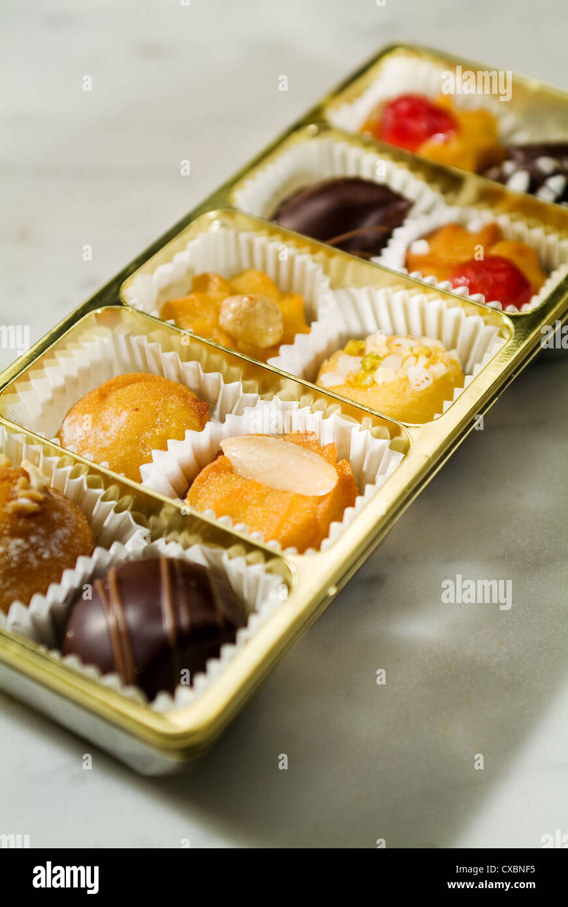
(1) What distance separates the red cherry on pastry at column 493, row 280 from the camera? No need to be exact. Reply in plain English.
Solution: Close to 36 cm.
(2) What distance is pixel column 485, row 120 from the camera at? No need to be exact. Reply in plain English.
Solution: It's about 42 cm away.
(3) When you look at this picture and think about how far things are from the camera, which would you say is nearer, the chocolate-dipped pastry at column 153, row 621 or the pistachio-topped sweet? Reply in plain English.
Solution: The chocolate-dipped pastry is nearer the lens.
